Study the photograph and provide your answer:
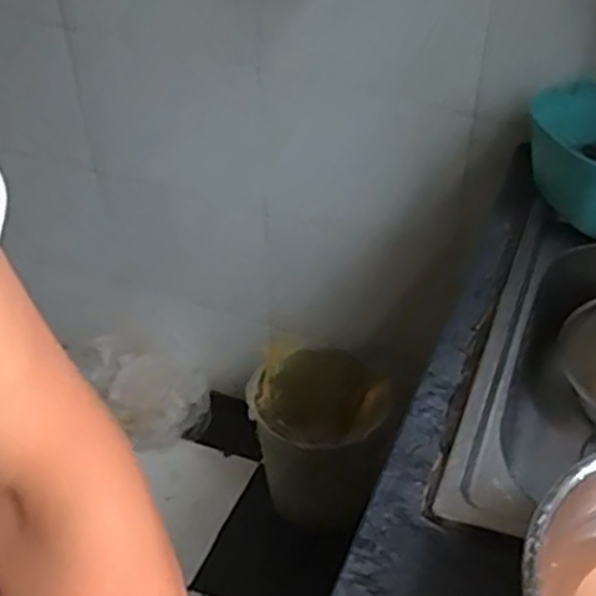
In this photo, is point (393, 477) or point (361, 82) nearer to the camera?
point (393, 477)

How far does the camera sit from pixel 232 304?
1534 millimetres

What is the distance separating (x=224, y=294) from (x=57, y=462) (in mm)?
1239

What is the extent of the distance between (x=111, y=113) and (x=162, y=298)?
35.7 centimetres

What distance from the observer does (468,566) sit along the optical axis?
58.8 centimetres

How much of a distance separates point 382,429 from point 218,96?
0.60 metres

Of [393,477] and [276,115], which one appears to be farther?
[276,115]

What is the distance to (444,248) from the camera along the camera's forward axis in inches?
49.12

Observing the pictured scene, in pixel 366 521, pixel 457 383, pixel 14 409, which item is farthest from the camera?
pixel 457 383

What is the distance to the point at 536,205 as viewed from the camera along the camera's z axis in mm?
952

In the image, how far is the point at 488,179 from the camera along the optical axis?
1096 mm

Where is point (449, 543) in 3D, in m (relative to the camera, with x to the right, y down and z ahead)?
(0.121, 0.197, 0.603)

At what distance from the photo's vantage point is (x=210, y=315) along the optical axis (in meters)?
1.56

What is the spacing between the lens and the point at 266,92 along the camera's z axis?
126.0 cm

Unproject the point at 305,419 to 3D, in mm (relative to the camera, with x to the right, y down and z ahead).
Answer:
(15, 218, 1382)

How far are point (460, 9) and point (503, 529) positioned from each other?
66.1 cm

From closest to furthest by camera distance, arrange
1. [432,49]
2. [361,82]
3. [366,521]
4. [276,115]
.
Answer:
[366,521]
[432,49]
[361,82]
[276,115]

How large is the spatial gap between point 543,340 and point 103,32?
835mm

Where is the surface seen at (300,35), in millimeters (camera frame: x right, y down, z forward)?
(8, -363, 1155)

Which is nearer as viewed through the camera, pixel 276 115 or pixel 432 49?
pixel 432 49

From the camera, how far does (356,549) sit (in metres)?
0.60

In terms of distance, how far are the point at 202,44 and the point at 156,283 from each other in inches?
19.18

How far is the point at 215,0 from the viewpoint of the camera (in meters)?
1.18
